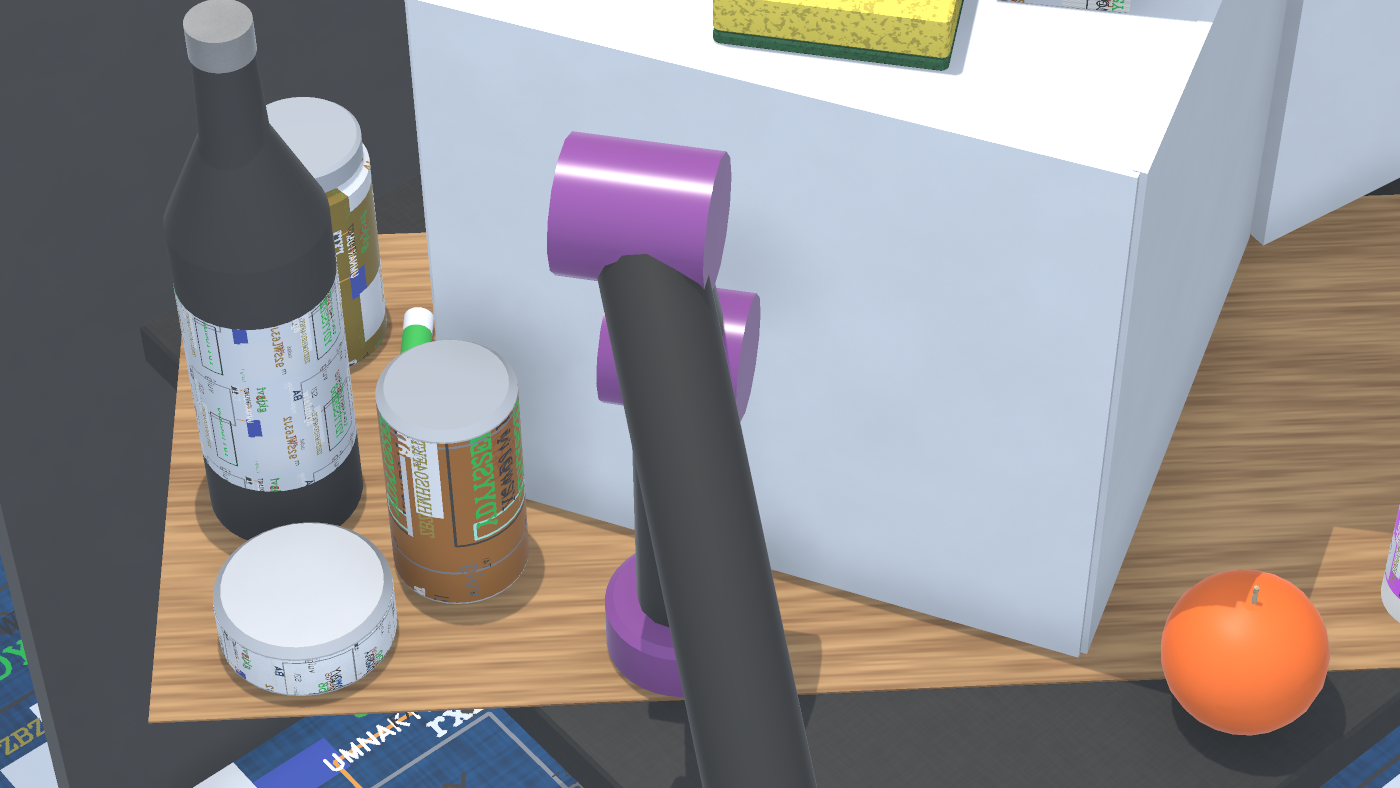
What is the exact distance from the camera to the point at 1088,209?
4.363 ft

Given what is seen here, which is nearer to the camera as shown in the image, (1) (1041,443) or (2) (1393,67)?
(1) (1041,443)

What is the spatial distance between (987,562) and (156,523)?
80.9cm

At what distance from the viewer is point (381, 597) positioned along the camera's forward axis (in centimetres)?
151.3

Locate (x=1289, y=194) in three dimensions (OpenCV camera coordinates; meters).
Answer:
(0.312, -0.106, 1.704)

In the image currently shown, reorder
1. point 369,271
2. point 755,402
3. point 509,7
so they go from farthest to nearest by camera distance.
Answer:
1. point 369,271
2. point 755,402
3. point 509,7

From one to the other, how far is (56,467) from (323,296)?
0.616 metres

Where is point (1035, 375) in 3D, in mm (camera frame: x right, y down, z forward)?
(147, -8, 1409)

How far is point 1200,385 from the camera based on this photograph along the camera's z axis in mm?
1653

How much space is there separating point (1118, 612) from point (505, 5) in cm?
42.6

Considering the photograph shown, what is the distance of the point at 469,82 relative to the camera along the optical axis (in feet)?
4.636

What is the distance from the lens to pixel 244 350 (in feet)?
4.866

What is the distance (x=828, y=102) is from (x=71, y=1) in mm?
648

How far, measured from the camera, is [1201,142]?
4.731 feet

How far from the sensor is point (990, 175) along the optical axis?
1.337 metres

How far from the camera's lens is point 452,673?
1.525 m

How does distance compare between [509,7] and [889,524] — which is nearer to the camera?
[509,7]

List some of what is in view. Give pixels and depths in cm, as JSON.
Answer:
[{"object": "can", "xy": [305, 608], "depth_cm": 150.8}]
